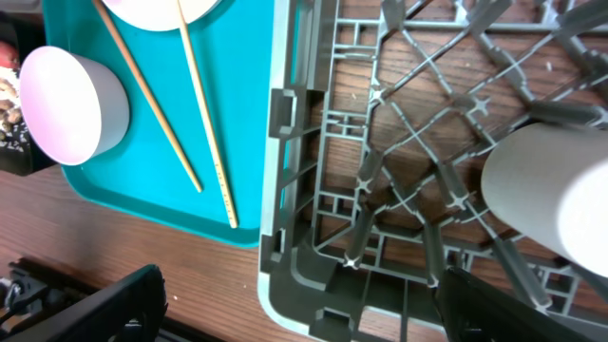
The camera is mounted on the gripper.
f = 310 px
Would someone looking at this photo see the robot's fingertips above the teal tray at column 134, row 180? No.
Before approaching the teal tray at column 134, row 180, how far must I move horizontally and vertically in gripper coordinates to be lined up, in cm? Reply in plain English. The sideways and vertical offset from the gripper's axis to the teal tray at column 134, row 180 is 20.0 centimeters to the left and 9.1 centimeters down.
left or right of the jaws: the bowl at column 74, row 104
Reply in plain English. The lateral correction needed for the bowl at column 74, row 104 is to the left.
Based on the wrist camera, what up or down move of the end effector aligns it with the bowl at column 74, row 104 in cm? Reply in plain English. To line the gripper up with the bowl at column 74, row 104 in its own frame, it must move 0.3 centimeters up.
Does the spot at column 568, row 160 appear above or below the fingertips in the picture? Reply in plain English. The spot at column 568, row 160 appears above the fingertips in the picture.
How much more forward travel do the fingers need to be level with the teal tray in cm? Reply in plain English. To be level with the teal tray, the gripper must still advance 25.3 centimeters.
